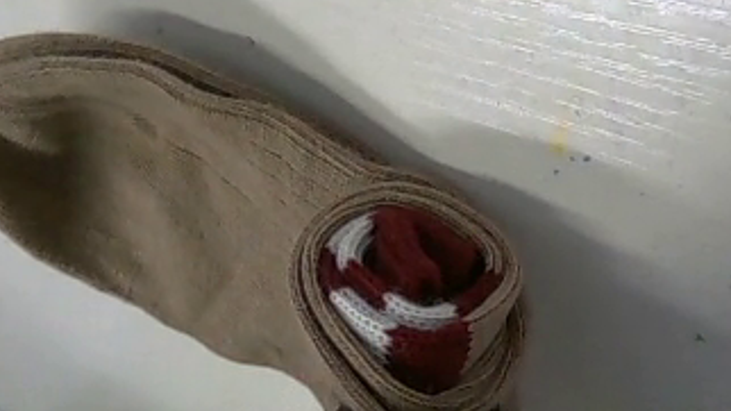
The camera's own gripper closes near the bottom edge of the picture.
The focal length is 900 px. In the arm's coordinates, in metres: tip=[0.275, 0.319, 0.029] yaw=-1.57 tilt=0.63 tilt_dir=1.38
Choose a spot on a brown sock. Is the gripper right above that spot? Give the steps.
Brown sock: at (139, 171)
Going straight down, the gripper lands at: (489, 338)
Offset right in the picture ≈ -0.078 m
Offset up in the picture ≈ 0.011 m
Picture right, in the arm's axes = (cos(yaw), sin(yaw)) = (cos(-1.57), sin(-1.57)) = (0.001, -1.000)
Picture up, in the arm's axes = (-sin(yaw), cos(yaw)) = (1.000, 0.001)
Move = offset right × picture right + offset up × picture up = -0.078 × (0.001, -1.000) + 0.011 × (1.000, 0.001) = (0.011, 0.078) m
Goal = tip + move = (0.275, 0.319) + (0.011, 0.078) = (0.286, 0.397) m
Length of the move = √(0.011² + 0.078²) = 0.079 m
Lined up (within 0.02 m)? 0.079 ≥ 0.02, so no
